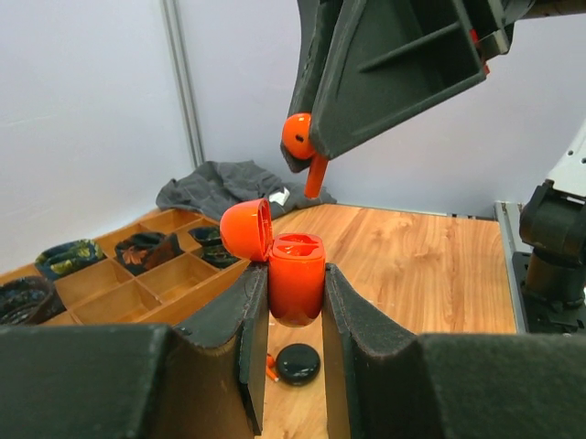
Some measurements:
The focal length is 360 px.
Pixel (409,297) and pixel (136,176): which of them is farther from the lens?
pixel (136,176)
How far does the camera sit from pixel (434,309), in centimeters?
46.4
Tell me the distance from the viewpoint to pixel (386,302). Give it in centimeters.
48.3
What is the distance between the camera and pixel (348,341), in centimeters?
7.0
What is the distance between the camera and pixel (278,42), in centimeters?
76.2
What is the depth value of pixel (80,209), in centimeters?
68.2
